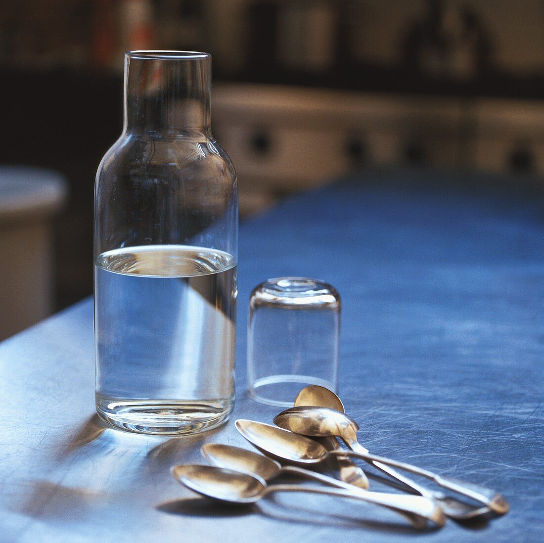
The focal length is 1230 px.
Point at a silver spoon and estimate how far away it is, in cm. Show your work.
Location: (259, 488)
Opposite edges: (170, 473), (442, 519)
Apparent size = sqrt((442 - 170)^2 + (519 - 473)^2) = 276 px
Physical size: about 14.6 cm
Distance from the camera = focal length * physical size / apparent size = 1230 * 14.6 / 276 = 65.1 cm
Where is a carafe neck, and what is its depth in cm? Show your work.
Location: (167, 92)
Opposite edges: (124, 91), (209, 93)
Apparent size = sqrt((209 - 124)^2 + (93 - 91)^2) = 85 px
Physical size: about 5.1 cm
Distance from the camera = focal length * physical size / apparent size = 1230 * 5.1 / 85 = 73.8 cm
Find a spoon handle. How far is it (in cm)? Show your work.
Location: (388, 501)
Opposite edges: (267, 486), (442, 514)
Apparent size = sqrt((442 - 267)^2 + (514 - 486)^2) = 177 px
Physical size: about 9.2 cm
Distance from the camera = focal length * physical size / apparent size = 1230 * 9.2 / 177 = 63.9 cm
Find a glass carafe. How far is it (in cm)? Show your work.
Location: (164, 255)
Opposite edges: (164, 432), (167, 51)
Apparent size = sqrt((167 - 164)^2 + (432 - 51)^2) = 381 px
Physical size: about 23.2 cm
Distance from the camera = focal length * physical size / apparent size = 1230 * 23.2 / 381 = 74.9 cm
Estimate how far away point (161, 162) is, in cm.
74.5
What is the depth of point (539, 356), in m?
0.911
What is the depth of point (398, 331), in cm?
96.9
